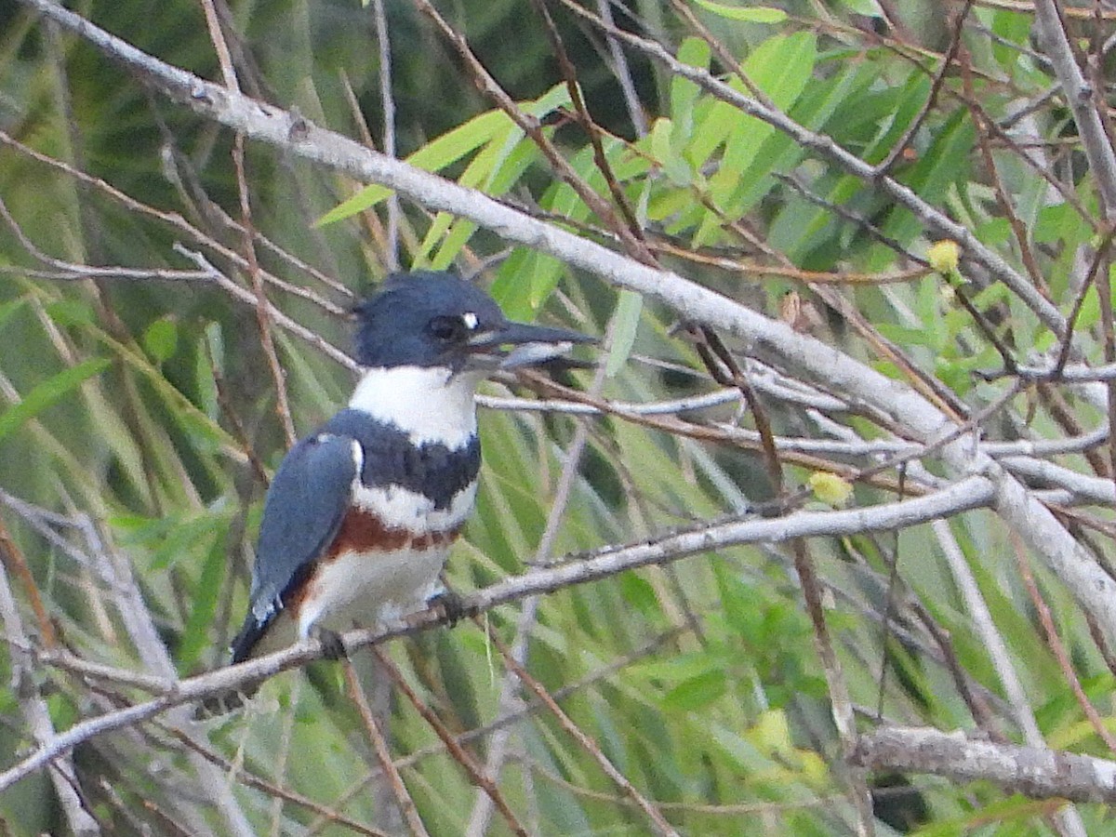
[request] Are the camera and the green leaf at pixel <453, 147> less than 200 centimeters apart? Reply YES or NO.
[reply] YES
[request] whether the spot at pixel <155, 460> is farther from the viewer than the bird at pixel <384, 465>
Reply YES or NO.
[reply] YES
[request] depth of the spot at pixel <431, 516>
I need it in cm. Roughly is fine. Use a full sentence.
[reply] The spot at pixel <431, 516> lies at roughly 115 centimeters from the camera.
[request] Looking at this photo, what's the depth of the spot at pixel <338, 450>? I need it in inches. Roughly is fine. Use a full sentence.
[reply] In this image, the depth of the spot at pixel <338, 450> is roughly 46 inches.
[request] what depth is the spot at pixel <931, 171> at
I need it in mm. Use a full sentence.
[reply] The spot at pixel <931, 171> lies at roughly 1053 millimeters from the camera.
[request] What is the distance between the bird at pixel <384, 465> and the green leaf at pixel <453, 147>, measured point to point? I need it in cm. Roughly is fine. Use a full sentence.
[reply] The actual distance between the bird at pixel <384, 465> and the green leaf at pixel <453, 147> is close to 19 centimeters.
